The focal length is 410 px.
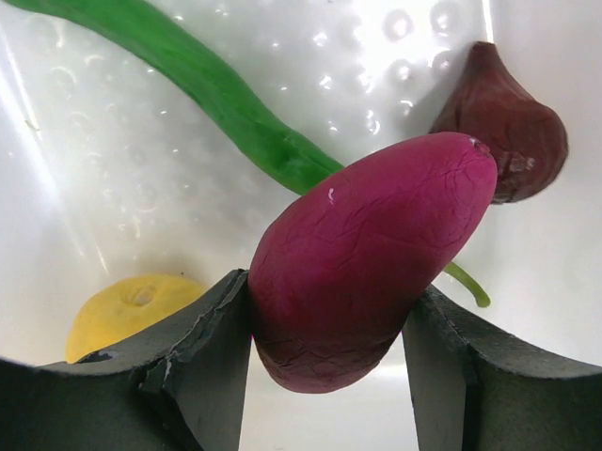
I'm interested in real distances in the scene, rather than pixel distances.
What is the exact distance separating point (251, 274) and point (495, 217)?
0.130m

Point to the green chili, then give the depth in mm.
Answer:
[221,94], 170 mm

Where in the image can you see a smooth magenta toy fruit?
(372, 254)

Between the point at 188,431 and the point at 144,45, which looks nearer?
the point at 188,431

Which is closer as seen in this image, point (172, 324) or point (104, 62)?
point (172, 324)

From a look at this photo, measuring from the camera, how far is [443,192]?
9.5 centimetres

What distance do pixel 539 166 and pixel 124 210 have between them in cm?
18.4

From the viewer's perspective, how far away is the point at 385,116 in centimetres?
17.7

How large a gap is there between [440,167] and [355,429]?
229 millimetres

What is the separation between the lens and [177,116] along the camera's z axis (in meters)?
0.186

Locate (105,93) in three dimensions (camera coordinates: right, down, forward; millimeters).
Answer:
(-84, -57, 185)

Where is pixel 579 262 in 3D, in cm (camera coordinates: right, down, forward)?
(14.3, 1.9, 20.0)

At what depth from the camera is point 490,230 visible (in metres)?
0.196

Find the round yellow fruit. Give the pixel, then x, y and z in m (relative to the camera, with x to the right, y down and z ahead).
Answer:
(132,305), at (-0.074, 0.036, 0.187)

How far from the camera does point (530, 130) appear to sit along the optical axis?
0.134 meters

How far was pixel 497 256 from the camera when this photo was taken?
0.664ft

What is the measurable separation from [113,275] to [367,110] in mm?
158

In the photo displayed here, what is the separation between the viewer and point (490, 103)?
0.465ft

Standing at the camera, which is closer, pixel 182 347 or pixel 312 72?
pixel 182 347

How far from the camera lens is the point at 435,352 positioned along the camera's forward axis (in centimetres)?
9.5
